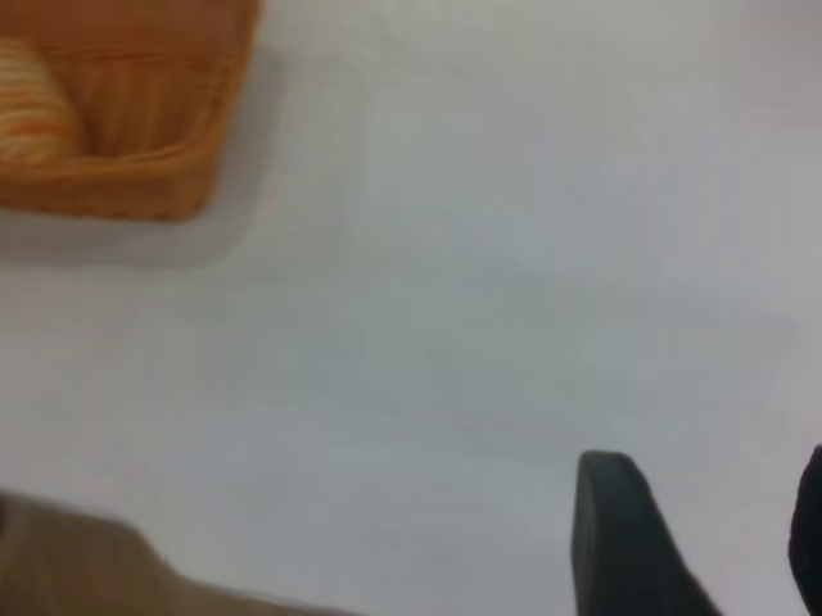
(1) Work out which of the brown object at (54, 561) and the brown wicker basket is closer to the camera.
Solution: the brown object
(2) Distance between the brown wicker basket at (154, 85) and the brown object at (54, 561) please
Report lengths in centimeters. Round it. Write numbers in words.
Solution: thirty-two centimetres
